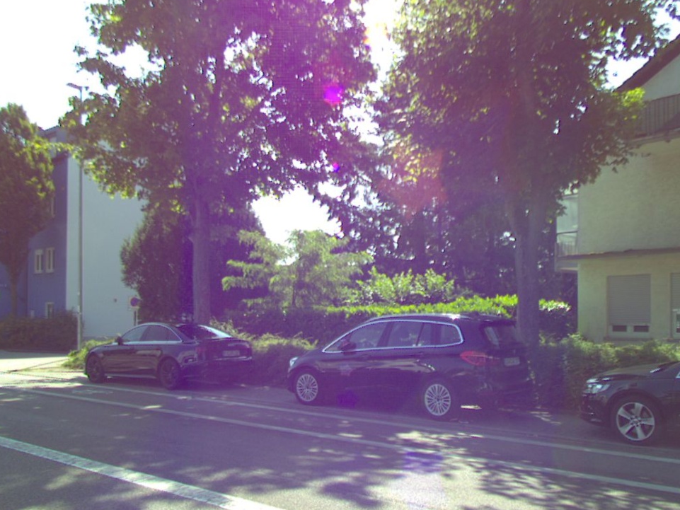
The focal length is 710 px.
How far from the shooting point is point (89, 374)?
55.5 feet

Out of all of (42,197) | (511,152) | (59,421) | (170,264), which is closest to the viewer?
(59,421)

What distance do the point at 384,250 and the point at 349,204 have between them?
3124 mm

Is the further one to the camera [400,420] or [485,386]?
[400,420]

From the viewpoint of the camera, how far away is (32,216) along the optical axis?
32.1 meters

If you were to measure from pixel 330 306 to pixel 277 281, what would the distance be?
2820 millimetres

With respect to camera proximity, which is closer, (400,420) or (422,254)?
(400,420)

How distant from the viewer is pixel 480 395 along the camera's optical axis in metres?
10.2

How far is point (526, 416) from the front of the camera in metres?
11.0

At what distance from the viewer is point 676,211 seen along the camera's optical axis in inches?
738

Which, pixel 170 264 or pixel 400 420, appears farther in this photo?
pixel 170 264

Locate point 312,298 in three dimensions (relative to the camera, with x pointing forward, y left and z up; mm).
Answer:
(23883, 922, -1425)

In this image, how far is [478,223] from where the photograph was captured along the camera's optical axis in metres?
34.3

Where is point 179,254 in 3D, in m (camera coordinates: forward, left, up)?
(25.06, 5.71, 0.01)

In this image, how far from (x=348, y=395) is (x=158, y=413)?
10.3 ft

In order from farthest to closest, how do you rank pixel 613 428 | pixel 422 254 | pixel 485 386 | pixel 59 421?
1. pixel 422 254
2. pixel 485 386
3. pixel 59 421
4. pixel 613 428

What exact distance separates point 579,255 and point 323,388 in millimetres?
10182

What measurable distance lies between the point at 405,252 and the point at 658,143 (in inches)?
778

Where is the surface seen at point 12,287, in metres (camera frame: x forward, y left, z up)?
(33.28, 15.51, -1.50)

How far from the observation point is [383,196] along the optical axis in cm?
3708

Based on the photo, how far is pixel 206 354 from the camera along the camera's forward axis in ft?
48.4

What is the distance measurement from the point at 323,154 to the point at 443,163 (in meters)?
4.73

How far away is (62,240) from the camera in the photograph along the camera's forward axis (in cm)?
3485
